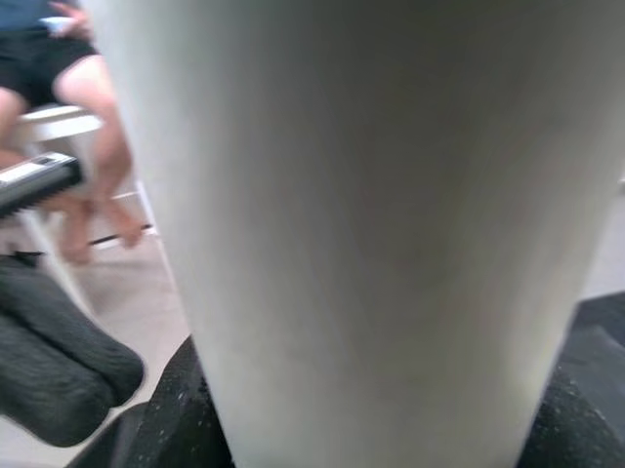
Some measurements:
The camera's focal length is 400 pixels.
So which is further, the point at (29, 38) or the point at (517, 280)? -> the point at (29, 38)
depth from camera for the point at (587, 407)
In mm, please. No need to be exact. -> about 63 mm
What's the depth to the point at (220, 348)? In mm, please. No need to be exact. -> about 59 mm
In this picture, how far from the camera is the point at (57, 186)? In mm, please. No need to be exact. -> about 161 mm
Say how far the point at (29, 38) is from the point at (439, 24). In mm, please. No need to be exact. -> about 1125 mm
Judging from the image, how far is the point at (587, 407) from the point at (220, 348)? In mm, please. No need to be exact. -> about 59 mm
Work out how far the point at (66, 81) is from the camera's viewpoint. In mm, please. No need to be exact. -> about 875 mm
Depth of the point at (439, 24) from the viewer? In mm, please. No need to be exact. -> about 35 mm
